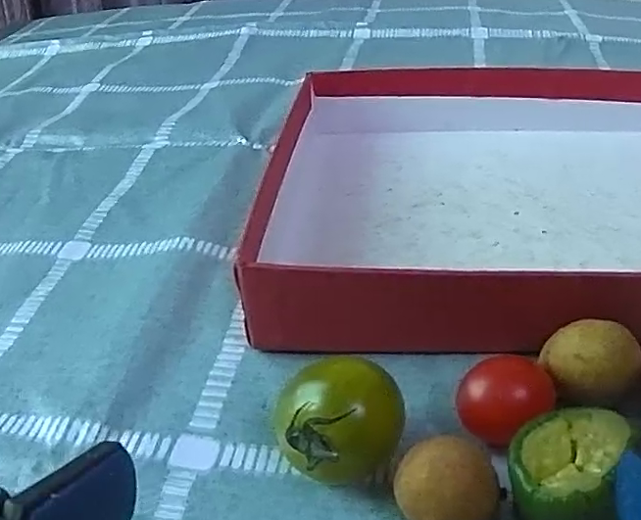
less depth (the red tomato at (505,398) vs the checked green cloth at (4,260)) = red tomato
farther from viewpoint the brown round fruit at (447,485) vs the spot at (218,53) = spot at (218,53)
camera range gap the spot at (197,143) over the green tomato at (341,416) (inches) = 8.6
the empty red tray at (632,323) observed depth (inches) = 8.6
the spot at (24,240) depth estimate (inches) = 12.7
